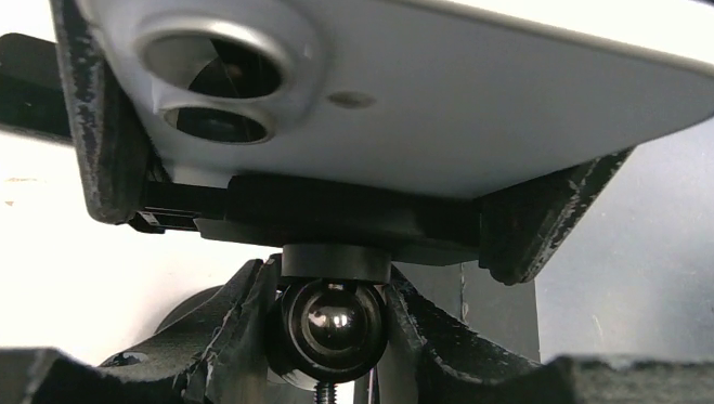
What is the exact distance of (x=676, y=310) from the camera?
1.449ft

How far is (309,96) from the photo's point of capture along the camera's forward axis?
62 millimetres

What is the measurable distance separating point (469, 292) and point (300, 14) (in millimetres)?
346

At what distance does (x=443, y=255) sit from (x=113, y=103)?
76 mm

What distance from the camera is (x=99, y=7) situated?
4.6 centimetres

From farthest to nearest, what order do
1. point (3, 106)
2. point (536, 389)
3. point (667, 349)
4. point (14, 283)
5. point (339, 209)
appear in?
point (667, 349), point (3, 106), point (14, 283), point (339, 209), point (536, 389)

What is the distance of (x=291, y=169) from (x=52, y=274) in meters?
0.25

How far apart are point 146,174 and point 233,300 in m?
0.04

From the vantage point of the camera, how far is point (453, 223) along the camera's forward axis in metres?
0.10

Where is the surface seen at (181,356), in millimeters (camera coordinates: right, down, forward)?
(-29, 25, 75)

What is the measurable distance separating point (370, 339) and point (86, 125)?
5.7 cm

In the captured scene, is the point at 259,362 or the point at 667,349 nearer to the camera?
the point at 259,362

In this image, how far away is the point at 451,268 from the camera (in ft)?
1.22

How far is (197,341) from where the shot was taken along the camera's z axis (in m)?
0.08

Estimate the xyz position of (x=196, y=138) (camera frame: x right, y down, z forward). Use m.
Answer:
(-0.026, -0.010, 0.074)

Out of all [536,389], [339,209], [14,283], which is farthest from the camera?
[14,283]

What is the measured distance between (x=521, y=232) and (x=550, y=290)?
0.34 m

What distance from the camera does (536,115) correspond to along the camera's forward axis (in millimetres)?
64

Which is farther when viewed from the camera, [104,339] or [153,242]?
[153,242]

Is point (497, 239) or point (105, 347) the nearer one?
point (497, 239)

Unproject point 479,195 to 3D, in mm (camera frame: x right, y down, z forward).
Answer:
(25, -1, 101)

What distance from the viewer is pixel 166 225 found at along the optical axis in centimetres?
10.0

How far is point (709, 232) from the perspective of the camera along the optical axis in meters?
0.50
